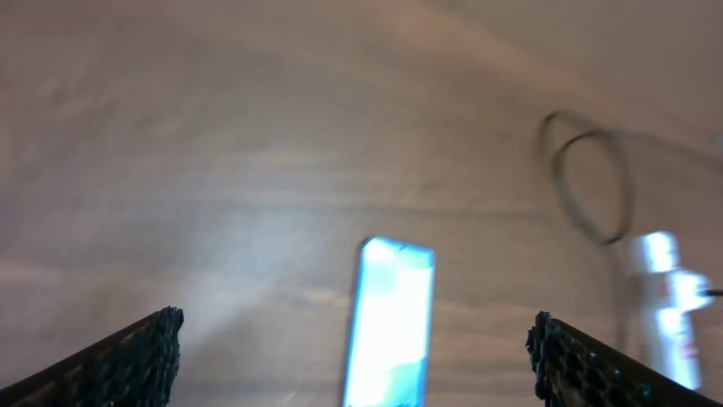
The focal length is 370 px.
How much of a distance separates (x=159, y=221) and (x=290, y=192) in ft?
0.341

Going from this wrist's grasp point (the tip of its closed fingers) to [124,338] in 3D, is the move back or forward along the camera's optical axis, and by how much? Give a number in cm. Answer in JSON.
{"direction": "back", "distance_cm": 2.0}

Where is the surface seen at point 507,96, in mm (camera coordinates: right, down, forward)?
(193, -143, 486)

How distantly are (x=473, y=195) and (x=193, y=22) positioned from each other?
1.073 feet

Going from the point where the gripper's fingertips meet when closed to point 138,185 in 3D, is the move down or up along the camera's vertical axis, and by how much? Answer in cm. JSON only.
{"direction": "up", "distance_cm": 4.7}

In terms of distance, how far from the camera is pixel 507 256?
42.0 centimetres

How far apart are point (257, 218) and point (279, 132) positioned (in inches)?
3.20

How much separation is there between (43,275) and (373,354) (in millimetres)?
244

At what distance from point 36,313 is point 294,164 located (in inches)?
8.05

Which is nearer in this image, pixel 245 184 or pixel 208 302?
pixel 208 302

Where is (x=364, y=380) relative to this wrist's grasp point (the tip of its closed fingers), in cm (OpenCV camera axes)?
(0.2, 11.3, 21.0)

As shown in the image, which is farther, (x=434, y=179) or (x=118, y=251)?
(x=434, y=179)

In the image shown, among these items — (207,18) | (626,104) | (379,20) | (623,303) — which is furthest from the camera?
(626,104)

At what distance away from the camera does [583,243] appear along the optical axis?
486mm

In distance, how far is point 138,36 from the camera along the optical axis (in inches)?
11.59

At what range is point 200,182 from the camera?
0.290m

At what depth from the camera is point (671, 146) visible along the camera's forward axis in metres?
0.665

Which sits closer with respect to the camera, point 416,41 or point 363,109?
point 363,109

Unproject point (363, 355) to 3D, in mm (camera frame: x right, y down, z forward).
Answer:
(1, 128, 310)

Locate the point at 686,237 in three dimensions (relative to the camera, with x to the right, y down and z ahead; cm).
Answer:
(54.8, 5.7, 61.4)

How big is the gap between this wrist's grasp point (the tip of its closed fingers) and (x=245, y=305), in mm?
215

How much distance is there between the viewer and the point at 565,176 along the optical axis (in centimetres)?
50.2

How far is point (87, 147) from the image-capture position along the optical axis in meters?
0.261

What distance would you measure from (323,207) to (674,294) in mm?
473

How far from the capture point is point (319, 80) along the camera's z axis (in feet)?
1.183

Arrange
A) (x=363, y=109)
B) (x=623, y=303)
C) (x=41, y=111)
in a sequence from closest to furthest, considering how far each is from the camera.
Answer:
(x=41, y=111) < (x=363, y=109) < (x=623, y=303)

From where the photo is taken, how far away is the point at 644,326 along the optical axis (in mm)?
506
